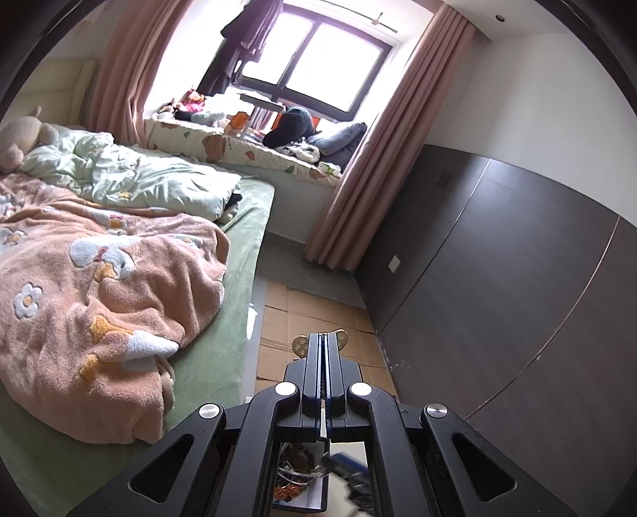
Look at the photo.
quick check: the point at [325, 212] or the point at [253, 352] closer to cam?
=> The point at [253, 352].
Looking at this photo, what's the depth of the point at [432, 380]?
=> Approximately 0.900 meters.
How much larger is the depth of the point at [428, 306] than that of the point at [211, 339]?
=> Approximately 0.672 meters.
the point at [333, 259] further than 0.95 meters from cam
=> Yes.
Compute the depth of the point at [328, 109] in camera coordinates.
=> Approximately 2.069 meters.
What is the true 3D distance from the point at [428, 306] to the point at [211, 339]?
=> Approximately 0.980 meters.
